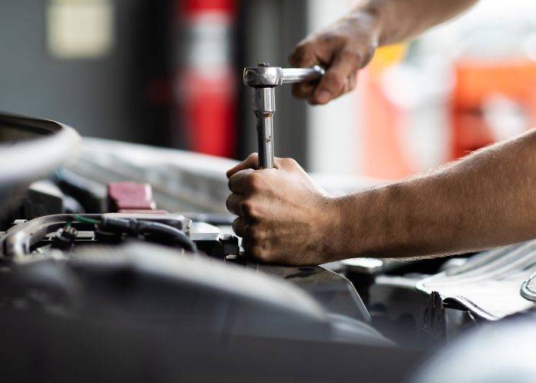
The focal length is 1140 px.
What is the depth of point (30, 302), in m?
0.810
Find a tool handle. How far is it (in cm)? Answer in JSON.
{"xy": [302, 74], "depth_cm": 121.0}
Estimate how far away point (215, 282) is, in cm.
80.1
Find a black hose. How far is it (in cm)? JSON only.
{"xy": [150, 230], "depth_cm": 95.8}
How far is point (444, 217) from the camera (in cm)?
104.1
